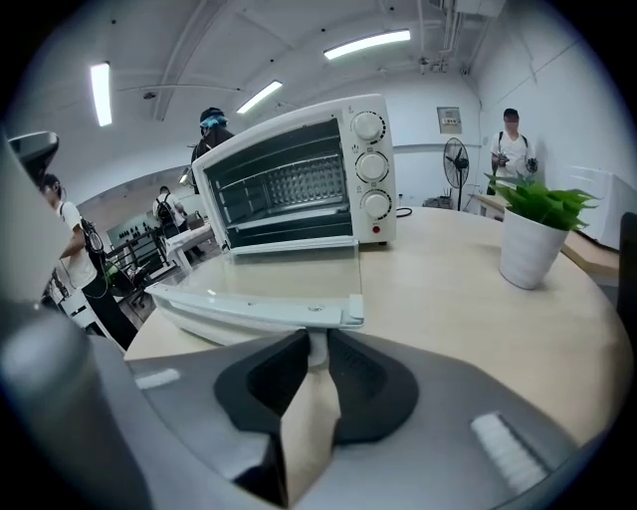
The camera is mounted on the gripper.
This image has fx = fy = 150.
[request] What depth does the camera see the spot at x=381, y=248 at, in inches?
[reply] approx. 12.1 in
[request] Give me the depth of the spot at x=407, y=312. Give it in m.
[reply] approx. 0.159 m
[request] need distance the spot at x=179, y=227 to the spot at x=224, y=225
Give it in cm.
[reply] approx. 327.8 cm
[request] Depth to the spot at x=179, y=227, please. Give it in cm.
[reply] approx. 235.4 cm
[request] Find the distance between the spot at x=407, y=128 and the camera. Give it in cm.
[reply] approx. 227.2 cm
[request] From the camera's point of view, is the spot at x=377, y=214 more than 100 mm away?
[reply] yep
